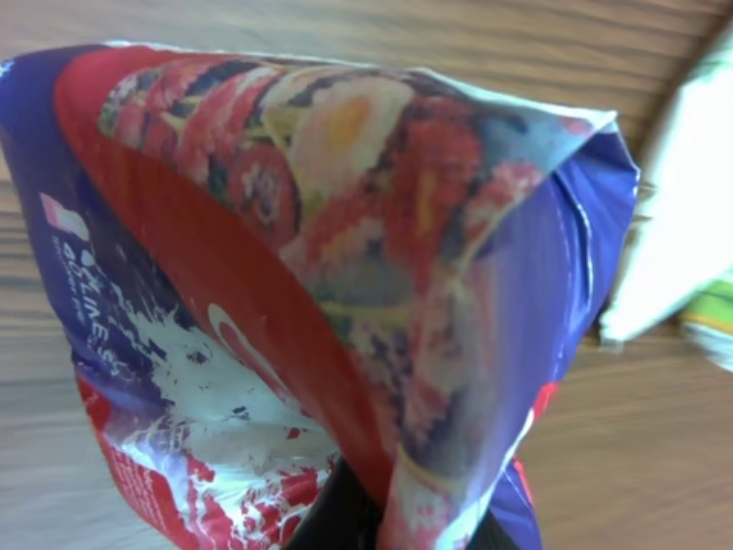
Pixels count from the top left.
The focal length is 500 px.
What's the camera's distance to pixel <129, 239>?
approximately 102 mm
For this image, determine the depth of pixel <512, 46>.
approximately 209 mm
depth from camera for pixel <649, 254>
approximately 203 mm
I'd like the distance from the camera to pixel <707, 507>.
approximately 311 mm
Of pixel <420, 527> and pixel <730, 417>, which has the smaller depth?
pixel <420, 527>
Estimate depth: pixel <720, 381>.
approximately 295 mm
